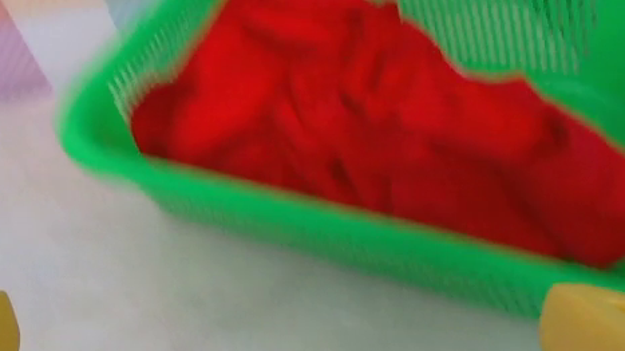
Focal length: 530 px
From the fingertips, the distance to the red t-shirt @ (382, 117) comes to 0.21 metres.
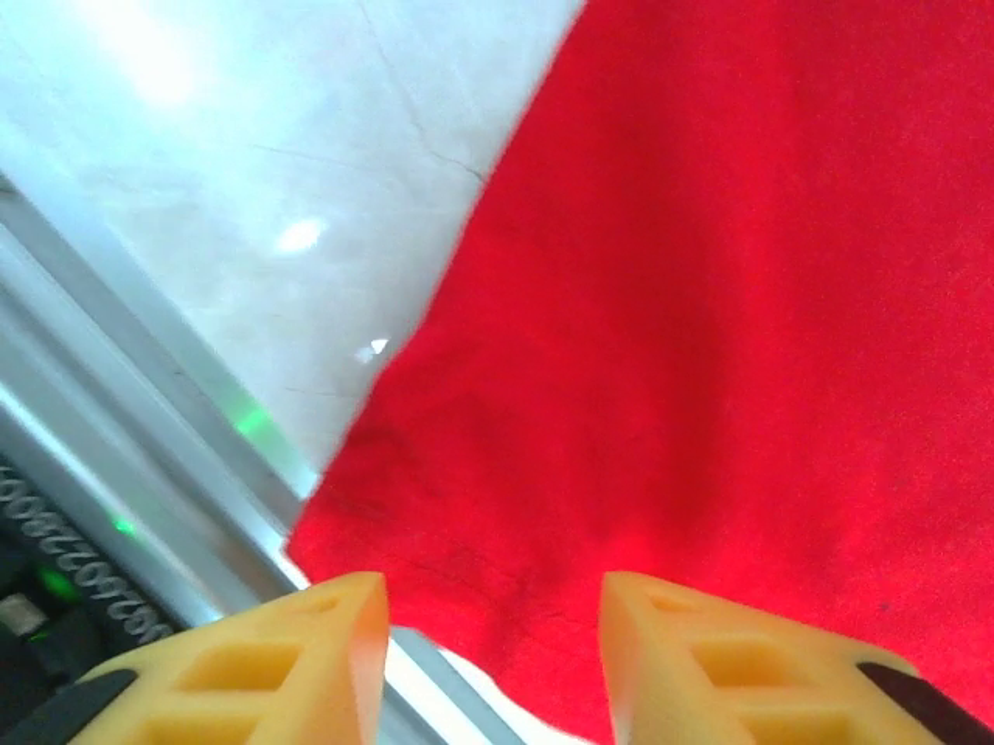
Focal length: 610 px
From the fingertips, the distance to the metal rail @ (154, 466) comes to 0.09 metres.
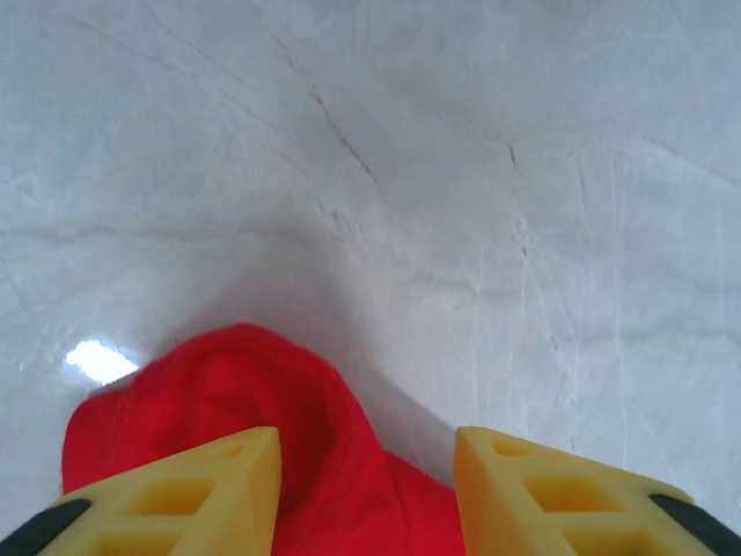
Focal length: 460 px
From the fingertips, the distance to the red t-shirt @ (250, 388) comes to 0.03 metres.
